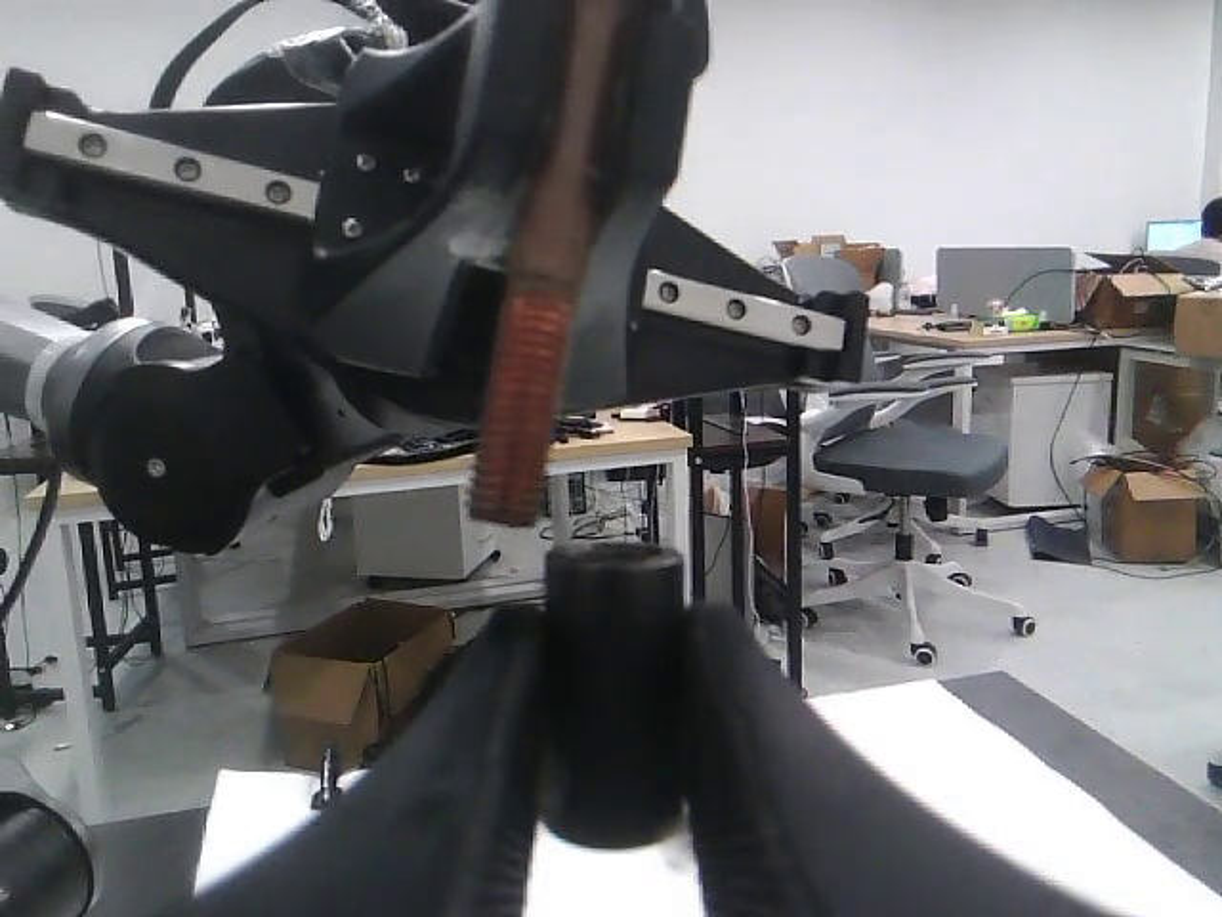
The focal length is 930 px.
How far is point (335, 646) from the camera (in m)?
2.183
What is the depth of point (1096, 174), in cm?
482.0
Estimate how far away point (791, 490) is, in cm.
226.6
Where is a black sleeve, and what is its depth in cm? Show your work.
Location: (611, 669)
Endpoints: (613, 543), (613, 847)
Span in pixels = 847 − 543 = 304 px
Physical span ≈ 3.4 cm
Distance from the camera = focal length × physical span ÷ span in pixels = 930 × 3.4 ÷ 304 = 10.4 cm
